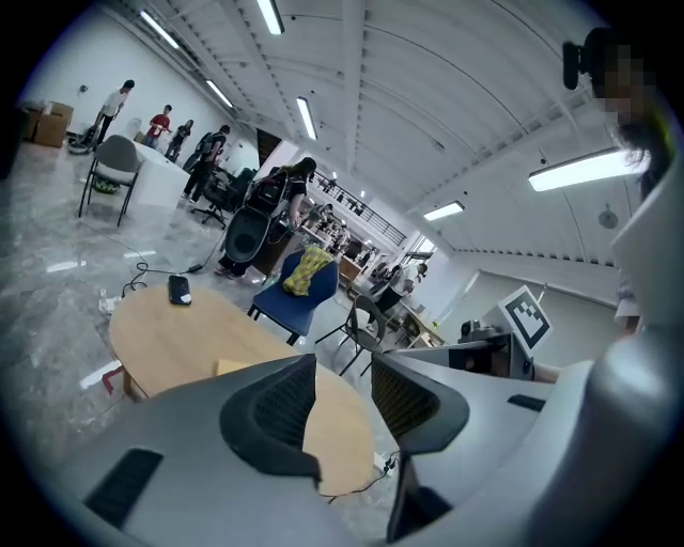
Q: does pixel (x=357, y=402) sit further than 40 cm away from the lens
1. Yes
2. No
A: 1
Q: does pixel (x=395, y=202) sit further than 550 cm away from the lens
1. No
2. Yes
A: 1
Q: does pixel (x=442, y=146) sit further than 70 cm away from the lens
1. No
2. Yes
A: 2
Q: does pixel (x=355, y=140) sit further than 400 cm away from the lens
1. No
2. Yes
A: 1
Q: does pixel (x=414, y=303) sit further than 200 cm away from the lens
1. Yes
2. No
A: 1
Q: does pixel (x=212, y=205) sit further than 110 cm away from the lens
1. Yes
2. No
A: 1
